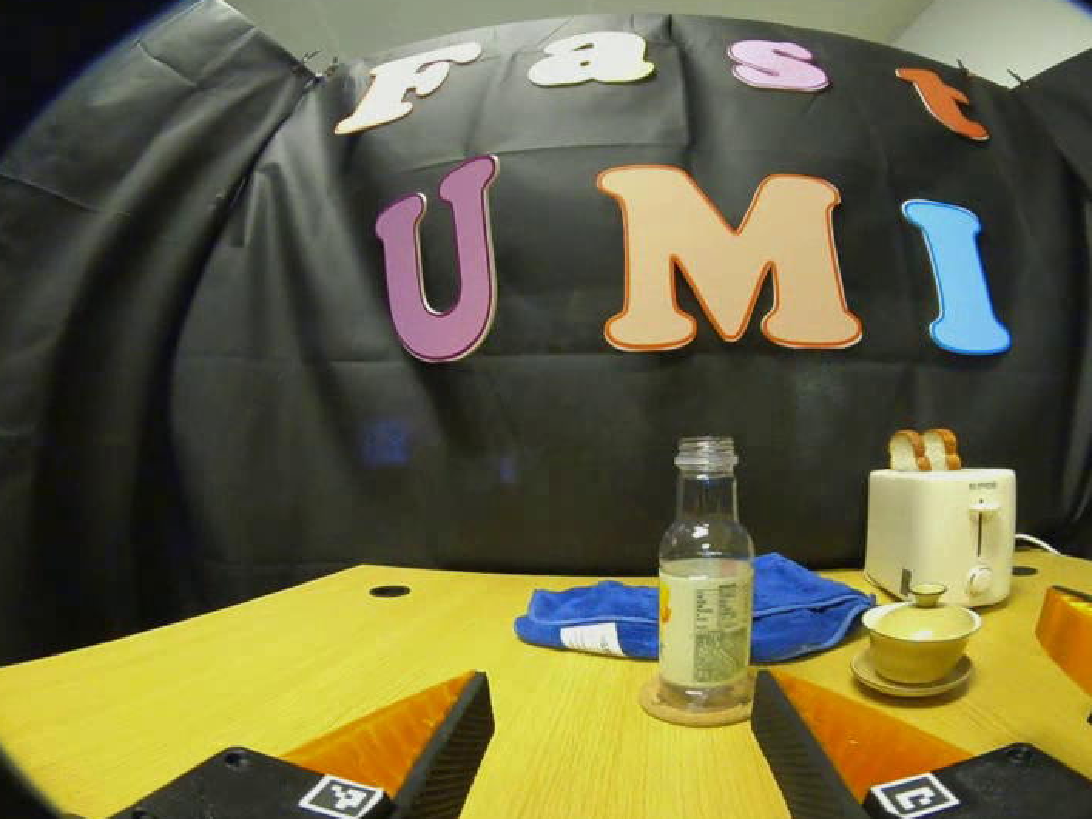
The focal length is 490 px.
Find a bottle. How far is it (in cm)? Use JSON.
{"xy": [708, 545], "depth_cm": 30.7}
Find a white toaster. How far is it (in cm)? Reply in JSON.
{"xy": [941, 514], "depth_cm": 42.1}
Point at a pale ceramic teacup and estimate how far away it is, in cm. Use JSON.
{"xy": [921, 630], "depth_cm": 29.2}
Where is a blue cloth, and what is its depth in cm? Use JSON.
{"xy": [593, 617], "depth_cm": 45.7}
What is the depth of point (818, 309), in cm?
60.3
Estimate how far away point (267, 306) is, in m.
0.666
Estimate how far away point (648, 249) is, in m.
0.618
